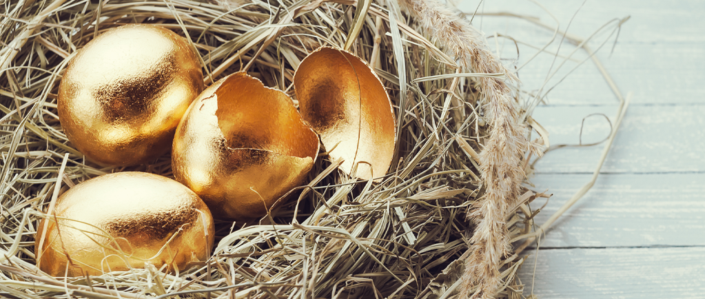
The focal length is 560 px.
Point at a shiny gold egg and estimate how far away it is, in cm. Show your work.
Position in the image: (125, 227)
Edges: (36, 237), (211, 215)
Size in the image = √((211 - 36)² + (237 - 215)²) = 176 px
Real size ≈ 5.6 cm
Depth = focal length × real size / size in the image = 560 × 5.6 / 176 = 17.8 cm
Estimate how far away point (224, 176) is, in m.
0.19
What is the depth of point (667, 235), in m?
0.22
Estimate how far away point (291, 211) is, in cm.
20.7
